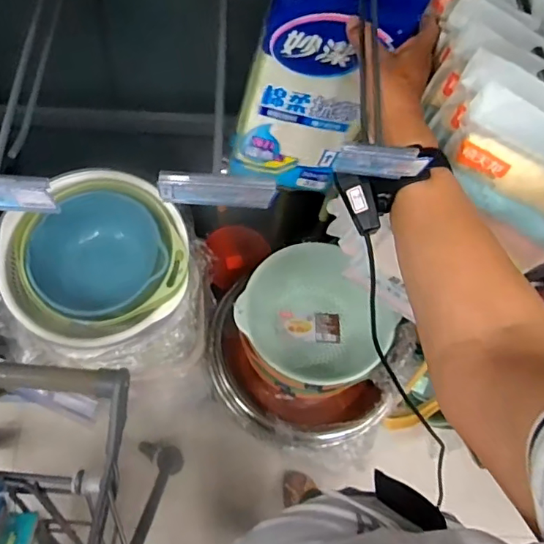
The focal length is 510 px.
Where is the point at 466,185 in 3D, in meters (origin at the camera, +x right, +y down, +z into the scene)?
(0.193, -0.087, 0.520)

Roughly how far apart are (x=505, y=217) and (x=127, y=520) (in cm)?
133.6

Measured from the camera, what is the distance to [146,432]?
146.3 centimetres

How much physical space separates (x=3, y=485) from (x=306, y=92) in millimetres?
577

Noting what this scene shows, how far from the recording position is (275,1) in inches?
21.71

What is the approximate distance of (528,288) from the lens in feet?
1.334

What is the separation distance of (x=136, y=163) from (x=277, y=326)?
0.416 metres

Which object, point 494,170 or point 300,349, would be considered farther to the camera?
point 300,349

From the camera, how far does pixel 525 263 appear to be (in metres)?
0.555

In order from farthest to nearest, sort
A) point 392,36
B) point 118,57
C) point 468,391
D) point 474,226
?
point 118,57, point 392,36, point 474,226, point 468,391

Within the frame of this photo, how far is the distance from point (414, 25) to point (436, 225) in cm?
27.8

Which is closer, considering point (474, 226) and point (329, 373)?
point (474, 226)

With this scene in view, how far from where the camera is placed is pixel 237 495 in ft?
4.157

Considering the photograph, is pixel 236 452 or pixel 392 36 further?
pixel 236 452

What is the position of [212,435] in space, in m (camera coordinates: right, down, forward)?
(-0.149, 0.400, 1.282)

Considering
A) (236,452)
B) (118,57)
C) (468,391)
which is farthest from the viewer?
(236,452)

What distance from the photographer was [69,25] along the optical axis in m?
0.700

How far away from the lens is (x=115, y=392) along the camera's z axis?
54.4 cm

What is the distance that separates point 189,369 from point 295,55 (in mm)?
589

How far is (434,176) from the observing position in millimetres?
452

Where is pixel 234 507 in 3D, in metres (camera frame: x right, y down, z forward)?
(-0.093, 0.562, 1.257)

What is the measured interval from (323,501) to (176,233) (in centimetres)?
48.6

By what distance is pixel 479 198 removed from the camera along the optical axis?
524 mm
